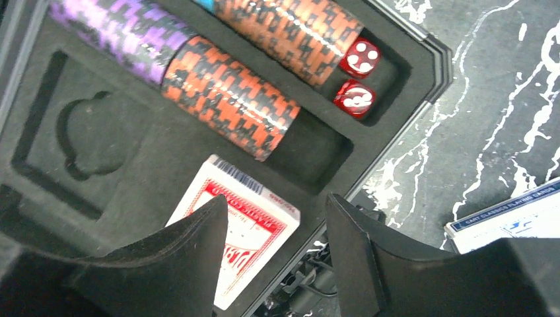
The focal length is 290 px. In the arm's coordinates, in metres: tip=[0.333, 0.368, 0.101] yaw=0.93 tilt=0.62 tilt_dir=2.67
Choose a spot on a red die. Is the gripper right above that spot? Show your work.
Red die: pixel (362, 56)
Going straight down, the gripper lands at: (281, 182)
Error right in the picture ~ 0.044 m
Error up in the picture ~ 0.071 m
Picture right, in the arm's axes = (cos(yaw), sin(yaw)) = (cos(0.93), sin(0.93)) = (0.598, 0.802)
Picture up, in the arm's axes = (-sin(yaw), cos(yaw)) = (-0.802, 0.598)
Move = error right * picture right + error up * picture up = 0.044 * (0.598, 0.802) + 0.071 * (-0.802, 0.598) = (-0.031, 0.078) m
New position = tip + move = (0.333, 0.368) + (-0.031, 0.078) = (0.302, 0.446) m
Distance to move = sqrt((-0.031)**2 + 0.078**2) = 0.084 m
Lined up (within 0.02 m)? 0.084 >= 0.02, so no
